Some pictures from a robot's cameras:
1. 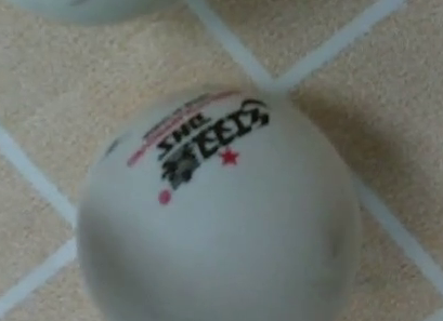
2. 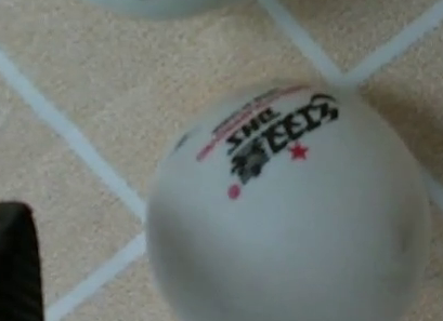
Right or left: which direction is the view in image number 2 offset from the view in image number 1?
left
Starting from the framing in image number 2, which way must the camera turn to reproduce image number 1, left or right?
right
